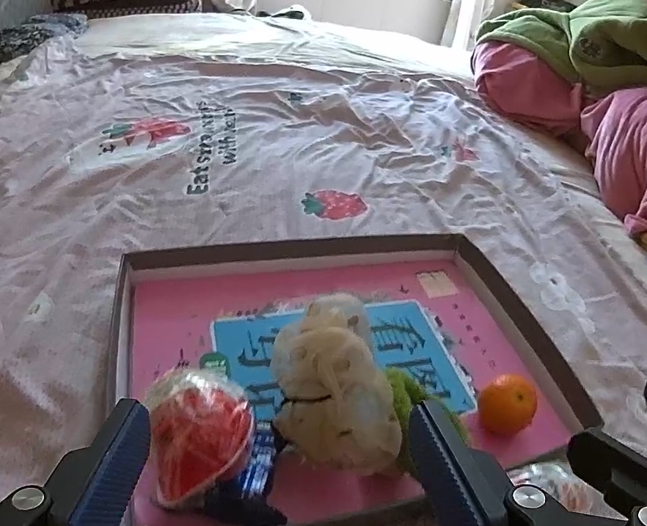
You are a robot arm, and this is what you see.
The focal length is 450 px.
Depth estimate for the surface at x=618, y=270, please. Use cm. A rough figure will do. approx. 46 centimetres
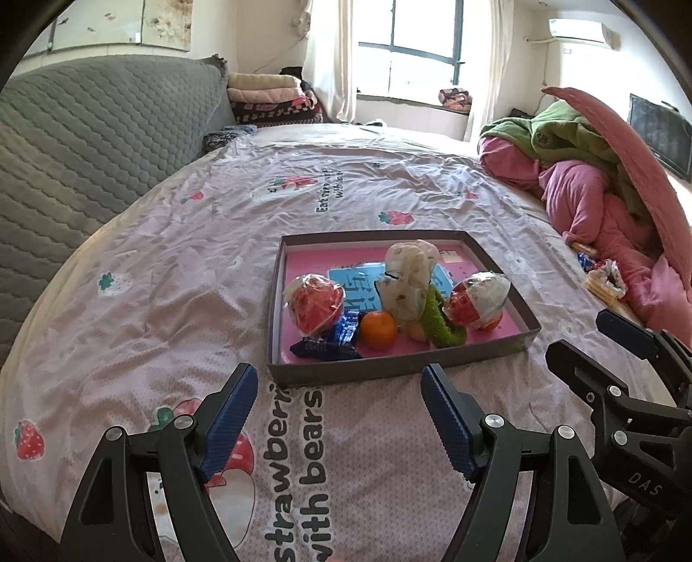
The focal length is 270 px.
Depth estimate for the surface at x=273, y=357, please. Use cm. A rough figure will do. approx. 24 centimetres
